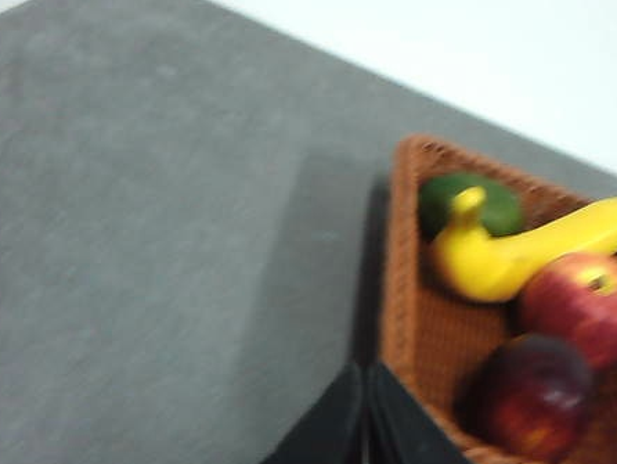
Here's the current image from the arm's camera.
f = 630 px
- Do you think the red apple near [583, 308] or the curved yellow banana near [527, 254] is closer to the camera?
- The red apple is closer.
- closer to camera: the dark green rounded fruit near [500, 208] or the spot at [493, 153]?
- The dark green rounded fruit near [500, 208] is in front.
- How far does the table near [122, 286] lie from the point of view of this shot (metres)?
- Somewhere near 0.335 m.
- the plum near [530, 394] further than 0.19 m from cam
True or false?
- True.
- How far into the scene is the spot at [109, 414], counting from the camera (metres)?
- The spot at [109, 414] sits about 0.276 m away.
